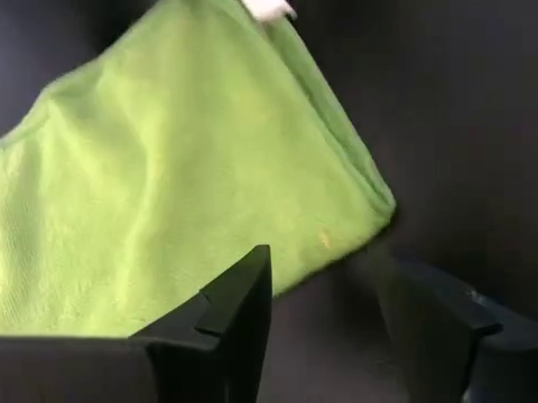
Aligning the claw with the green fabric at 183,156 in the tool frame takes 2.3 in left and 0.8 in up.
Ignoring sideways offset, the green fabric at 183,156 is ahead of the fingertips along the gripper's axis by 2.4 in.
